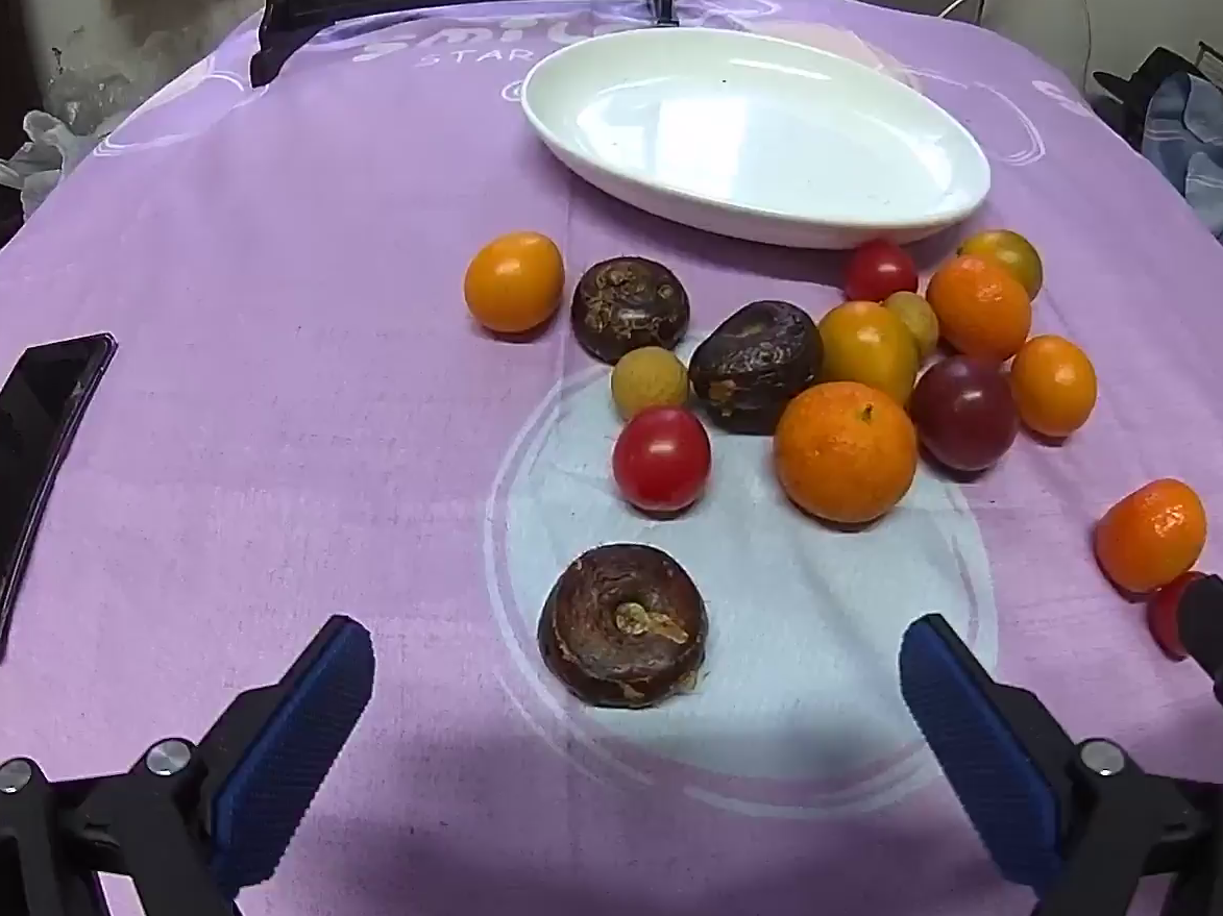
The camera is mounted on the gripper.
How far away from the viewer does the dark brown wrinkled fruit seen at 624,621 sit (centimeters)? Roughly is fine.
15 cm
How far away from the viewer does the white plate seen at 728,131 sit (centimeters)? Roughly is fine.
33 cm
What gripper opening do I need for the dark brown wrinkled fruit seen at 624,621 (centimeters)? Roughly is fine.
4 cm
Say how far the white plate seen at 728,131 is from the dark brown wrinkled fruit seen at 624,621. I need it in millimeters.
292 mm
